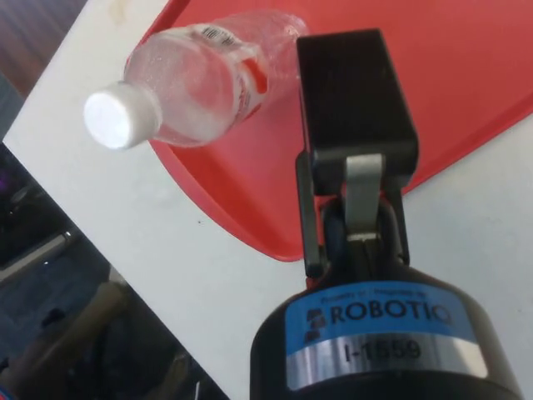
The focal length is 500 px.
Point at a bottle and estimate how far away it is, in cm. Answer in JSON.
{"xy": [196, 79], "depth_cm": 25.8}
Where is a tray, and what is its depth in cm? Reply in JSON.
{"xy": [475, 74], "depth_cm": 38.3}
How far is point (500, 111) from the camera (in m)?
0.386
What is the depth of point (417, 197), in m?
0.445
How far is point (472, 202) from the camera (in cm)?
42.7
